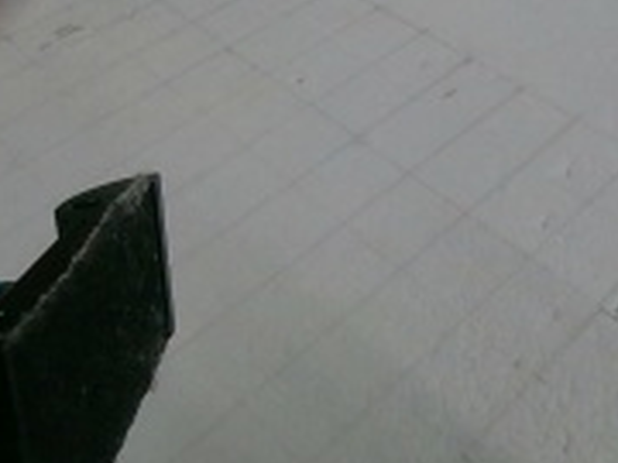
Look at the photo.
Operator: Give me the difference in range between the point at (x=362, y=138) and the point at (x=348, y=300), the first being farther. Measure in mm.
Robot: That's about 33 mm.
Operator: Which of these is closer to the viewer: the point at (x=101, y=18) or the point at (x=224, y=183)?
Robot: It looks like the point at (x=224, y=183) is nearer.
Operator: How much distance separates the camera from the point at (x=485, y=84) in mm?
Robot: Looks like 214 mm.
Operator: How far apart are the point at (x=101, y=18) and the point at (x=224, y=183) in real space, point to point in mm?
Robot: Around 91 mm, point to point.
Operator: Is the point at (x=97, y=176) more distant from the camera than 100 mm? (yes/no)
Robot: Yes.
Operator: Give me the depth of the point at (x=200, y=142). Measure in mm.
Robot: The camera is 208 mm from the point at (x=200, y=142).
